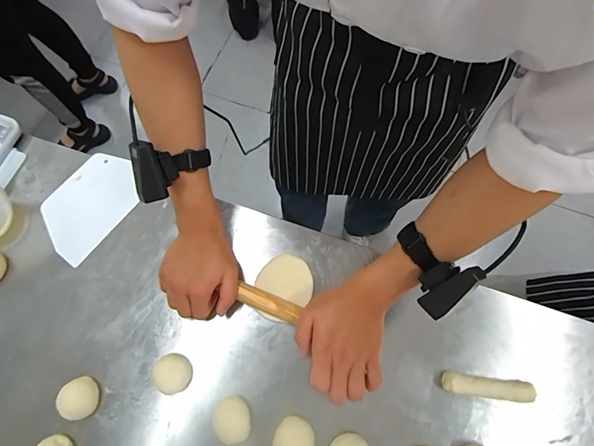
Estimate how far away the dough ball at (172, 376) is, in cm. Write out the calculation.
Edge pixels: (171, 353), (171, 395)
Real size ~ 5.7 cm
Apparent size = 395 - 353 = 42 px
Focal length ~ 350 px
Depth = focal length * real size / apparent size = 350 * 5.7 / 42 = 47.5 cm
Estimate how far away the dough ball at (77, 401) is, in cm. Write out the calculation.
Edge pixels: (77, 377), (77, 420)
Real size ~ 5.8 cm
Apparent size = 420 - 377 = 43 px
Depth = focal length * real size / apparent size = 350 * 5.8 / 43 = 47.2 cm
